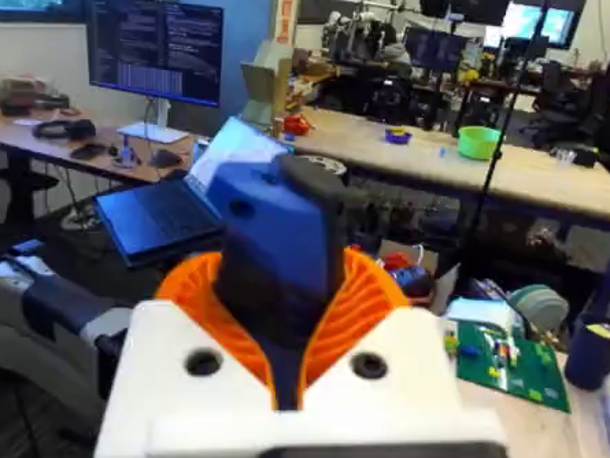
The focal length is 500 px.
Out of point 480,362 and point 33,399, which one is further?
point 33,399

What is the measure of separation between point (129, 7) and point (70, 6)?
94.9cm

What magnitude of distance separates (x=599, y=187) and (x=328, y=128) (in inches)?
48.90

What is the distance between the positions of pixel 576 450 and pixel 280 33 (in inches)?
119.67

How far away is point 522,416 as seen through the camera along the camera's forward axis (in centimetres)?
72.0

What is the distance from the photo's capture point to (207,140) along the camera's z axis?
1786 millimetres

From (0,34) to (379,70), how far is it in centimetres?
220.2

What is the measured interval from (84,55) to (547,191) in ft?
7.870

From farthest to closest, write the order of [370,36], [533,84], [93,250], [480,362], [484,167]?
[533,84] > [370,36] > [93,250] > [484,167] > [480,362]

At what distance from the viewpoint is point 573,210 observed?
78.31 inches

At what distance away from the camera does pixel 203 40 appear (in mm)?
1789

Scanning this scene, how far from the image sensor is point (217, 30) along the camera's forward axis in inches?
69.23

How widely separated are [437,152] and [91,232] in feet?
6.302

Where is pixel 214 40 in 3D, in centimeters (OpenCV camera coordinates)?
(-32.6, -67.9, 177.5)

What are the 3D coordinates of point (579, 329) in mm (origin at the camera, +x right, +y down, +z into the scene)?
(411, 152, 787)

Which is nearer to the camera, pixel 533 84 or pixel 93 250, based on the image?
pixel 93 250

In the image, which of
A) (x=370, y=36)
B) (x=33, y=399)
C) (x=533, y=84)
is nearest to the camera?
(x=33, y=399)

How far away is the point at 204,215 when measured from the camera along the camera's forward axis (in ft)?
3.799

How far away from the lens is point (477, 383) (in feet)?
2.513

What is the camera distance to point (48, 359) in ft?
1.592

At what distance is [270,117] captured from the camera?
7.916 feet

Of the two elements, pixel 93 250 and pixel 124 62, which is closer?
pixel 124 62

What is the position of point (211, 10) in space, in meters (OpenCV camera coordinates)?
(-0.329, -0.772, 1.737)
